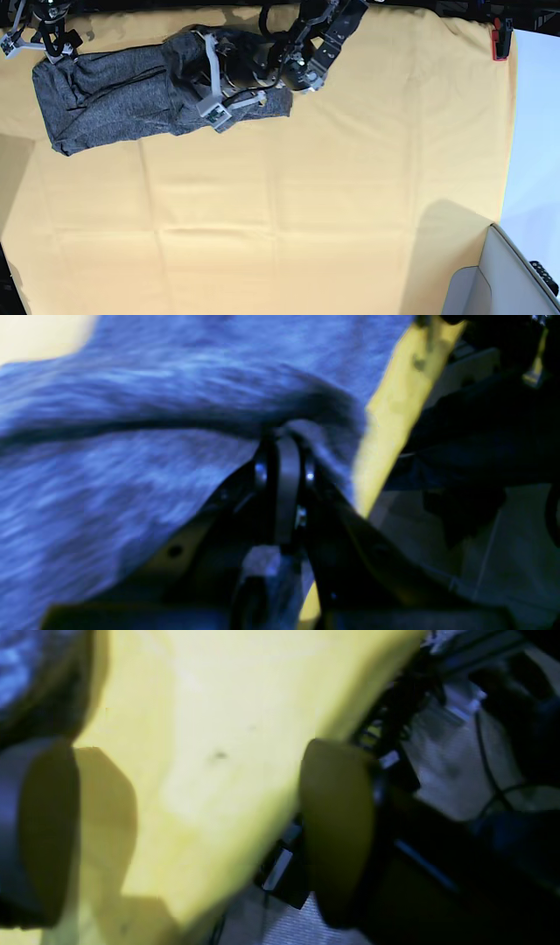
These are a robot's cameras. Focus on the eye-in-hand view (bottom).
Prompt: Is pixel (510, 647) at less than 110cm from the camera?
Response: yep

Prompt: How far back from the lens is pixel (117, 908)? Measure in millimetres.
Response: 111mm

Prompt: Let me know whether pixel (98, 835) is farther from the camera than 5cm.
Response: yep

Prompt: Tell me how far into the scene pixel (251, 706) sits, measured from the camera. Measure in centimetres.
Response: 11.7cm

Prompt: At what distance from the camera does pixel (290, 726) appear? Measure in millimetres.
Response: 119mm

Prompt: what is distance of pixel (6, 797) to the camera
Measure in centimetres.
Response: 6.9cm

